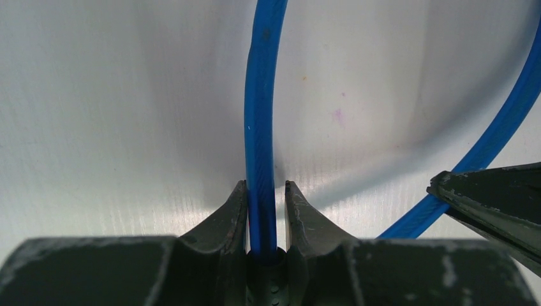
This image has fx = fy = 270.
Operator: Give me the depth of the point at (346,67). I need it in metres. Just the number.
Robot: 0.143
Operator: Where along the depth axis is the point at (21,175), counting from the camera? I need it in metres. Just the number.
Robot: 0.128
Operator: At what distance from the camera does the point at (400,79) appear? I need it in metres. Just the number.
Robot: 0.151
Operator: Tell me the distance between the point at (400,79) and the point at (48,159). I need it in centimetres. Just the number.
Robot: 18.4
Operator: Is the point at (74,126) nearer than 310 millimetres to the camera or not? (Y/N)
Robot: Y
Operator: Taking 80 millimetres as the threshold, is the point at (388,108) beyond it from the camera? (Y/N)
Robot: Y
